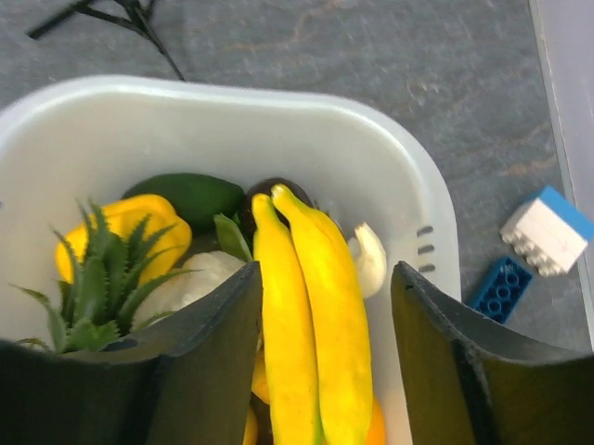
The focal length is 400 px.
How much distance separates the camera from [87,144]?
0.275 m

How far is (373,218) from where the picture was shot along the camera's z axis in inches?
12.17

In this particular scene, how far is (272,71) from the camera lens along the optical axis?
1.387 feet

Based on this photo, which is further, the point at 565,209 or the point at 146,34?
the point at 146,34

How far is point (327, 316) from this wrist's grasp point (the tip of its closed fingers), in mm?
103

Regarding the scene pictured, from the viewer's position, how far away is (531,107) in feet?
1.381

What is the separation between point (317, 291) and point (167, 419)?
191 mm

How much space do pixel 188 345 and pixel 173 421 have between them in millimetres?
15

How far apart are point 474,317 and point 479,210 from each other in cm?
33.8

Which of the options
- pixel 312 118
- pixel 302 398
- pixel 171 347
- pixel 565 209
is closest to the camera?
pixel 171 347

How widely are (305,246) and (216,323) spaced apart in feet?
0.559

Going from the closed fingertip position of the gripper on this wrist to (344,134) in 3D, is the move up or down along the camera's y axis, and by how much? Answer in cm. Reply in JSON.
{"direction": "up", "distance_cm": 7.8}

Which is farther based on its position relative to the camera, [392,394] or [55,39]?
[55,39]

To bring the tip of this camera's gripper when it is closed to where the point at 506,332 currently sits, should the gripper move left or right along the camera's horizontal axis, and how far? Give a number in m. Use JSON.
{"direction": "right", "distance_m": 0.032}

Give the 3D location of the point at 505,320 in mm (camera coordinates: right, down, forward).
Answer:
(187, 88, 344)

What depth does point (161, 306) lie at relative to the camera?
0.865ft

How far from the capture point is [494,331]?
7.9 centimetres

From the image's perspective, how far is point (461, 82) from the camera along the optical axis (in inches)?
16.75

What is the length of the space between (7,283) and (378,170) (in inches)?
9.53

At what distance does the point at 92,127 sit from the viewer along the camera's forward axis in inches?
10.51

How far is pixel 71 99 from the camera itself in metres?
0.249

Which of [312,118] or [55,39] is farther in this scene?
[55,39]

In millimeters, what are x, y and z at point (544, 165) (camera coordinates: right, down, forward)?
(264, -61, 405)

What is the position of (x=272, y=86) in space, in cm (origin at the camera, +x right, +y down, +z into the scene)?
(-2.5, -14.1, 41.9)

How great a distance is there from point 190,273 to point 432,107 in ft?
0.988

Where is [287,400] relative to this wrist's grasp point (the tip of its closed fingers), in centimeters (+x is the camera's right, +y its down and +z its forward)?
(-1.7, 8.5, 8.1)

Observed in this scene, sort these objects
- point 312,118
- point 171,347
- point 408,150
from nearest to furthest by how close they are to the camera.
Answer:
point 171,347 < point 408,150 < point 312,118
